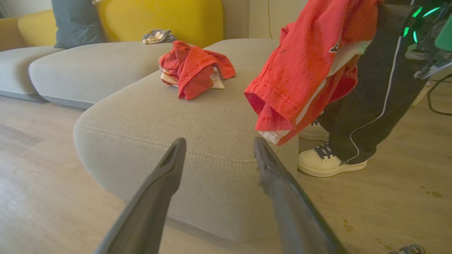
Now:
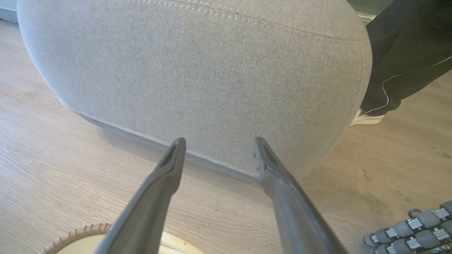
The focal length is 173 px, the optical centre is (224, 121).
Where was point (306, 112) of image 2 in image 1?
[243, 202]
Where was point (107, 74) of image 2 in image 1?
[129, 176]
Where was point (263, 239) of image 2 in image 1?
out of view
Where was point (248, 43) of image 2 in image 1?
[201, 167]
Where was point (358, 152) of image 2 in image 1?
[340, 201]
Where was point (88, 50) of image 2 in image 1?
[118, 163]
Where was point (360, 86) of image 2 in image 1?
hidden
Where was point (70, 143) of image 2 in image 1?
[104, 211]
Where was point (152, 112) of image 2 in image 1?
hidden
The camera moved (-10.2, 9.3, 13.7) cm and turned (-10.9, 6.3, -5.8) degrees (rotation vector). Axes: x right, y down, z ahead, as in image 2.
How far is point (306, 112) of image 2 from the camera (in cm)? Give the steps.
Same point in image 1: (243, 202)
Lens distortion: small
Without the rotation = (243, 202) rotated by (10.9, -6.3, 5.8) degrees = (217, 165)
Parallax in x = 217 − 306 = -89 px
Pixels from centre = 217 − 224 = -7 px
Depth = (focal length × move right − pixels from centre × move ahead) / parallax = (173 × (-10.2) − (-7) × 13.7) / (-89) = (-1764.6 − (-95.9)) / (-89) = -1668.7 / (-89) = 18.7 cm
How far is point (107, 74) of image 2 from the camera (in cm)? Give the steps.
Same point in image 1: (129, 176)
Lens distortion: small
Without the rotation = (129, 176) rotated by (10.9, -6.3, 5.8) degrees = (103, 133)
Parallax in y = 133 − 74 = 59 px
Pixels from centre = 133 − 121 = 12 px
Depth = (focal length × move down − pixels from centre × move ahead) / parallax = (173 × 9.3 − 12 × 13.7) / 59 = (1608.9 − 164.4) / 59 = 1444.5 / 59 = 24.5 cm
